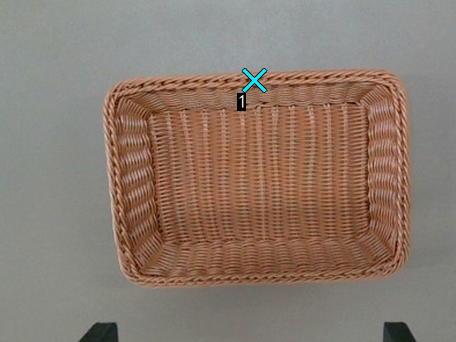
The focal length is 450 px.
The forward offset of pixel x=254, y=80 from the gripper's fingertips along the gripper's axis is 348 mm.
